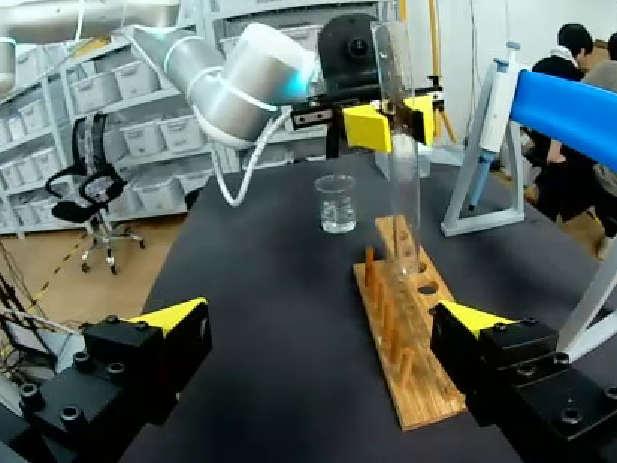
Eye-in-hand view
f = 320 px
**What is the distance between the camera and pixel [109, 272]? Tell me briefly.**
About 5.8 feet from the camera.

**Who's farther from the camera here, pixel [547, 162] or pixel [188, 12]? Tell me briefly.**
Pixel [188, 12] is more distant.

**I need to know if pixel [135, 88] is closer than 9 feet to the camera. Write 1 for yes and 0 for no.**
1

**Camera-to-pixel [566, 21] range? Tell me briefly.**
It's roughly 5.9 feet from the lens.

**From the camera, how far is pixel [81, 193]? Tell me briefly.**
About 4.7 feet.

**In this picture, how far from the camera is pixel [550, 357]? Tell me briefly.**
About 0.2 feet from the camera.

